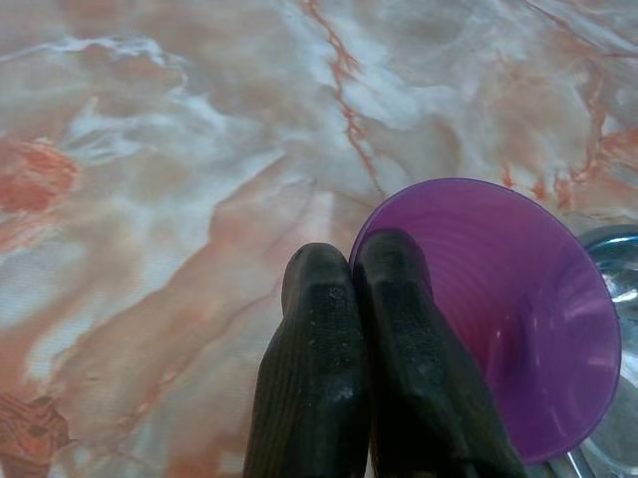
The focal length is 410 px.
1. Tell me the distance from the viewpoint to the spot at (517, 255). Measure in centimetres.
13.1
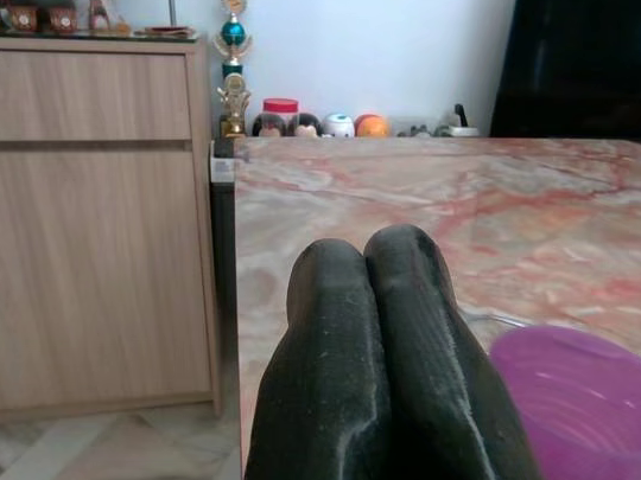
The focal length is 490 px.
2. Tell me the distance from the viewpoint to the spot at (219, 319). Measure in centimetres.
111.5
